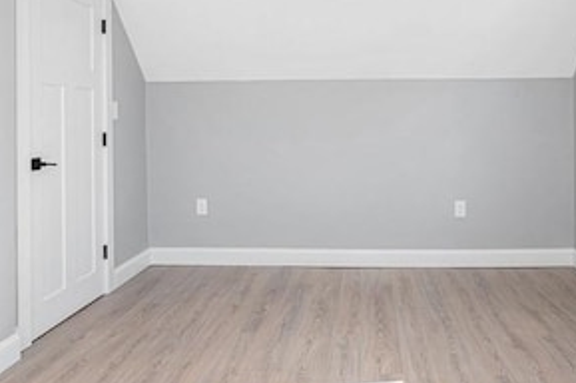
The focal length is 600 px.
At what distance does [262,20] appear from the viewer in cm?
415

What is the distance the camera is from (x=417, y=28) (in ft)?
13.4

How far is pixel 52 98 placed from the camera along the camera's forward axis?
11.0 ft

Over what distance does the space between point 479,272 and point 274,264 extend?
1.52 m

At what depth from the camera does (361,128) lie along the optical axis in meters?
4.51

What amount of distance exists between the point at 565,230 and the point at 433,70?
5.06 feet

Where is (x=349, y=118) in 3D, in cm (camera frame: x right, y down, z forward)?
(48, -56, 452)

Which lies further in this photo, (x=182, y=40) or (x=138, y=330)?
(x=182, y=40)

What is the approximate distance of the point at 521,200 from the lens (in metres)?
4.39

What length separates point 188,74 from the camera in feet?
15.1

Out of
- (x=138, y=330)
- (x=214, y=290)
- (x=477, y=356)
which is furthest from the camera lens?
(x=214, y=290)

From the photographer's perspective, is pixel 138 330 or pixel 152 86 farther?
pixel 152 86

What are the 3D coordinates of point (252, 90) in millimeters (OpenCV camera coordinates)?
(-261, -782, 4599)

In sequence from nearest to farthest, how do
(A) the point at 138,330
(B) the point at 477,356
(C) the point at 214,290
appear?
(B) the point at 477,356 < (A) the point at 138,330 < (C) the point at 214,290

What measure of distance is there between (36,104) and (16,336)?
1.12 m

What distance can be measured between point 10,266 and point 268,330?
1282 millimetres

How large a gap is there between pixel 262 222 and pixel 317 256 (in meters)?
0.50

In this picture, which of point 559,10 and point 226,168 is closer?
point 559,10

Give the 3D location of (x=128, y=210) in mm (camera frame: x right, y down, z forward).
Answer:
(-1107, 113, 4437)

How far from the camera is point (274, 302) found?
12.4ft

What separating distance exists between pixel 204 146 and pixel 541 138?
2.55m

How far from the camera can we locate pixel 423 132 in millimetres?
4451

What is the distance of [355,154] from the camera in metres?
4.54
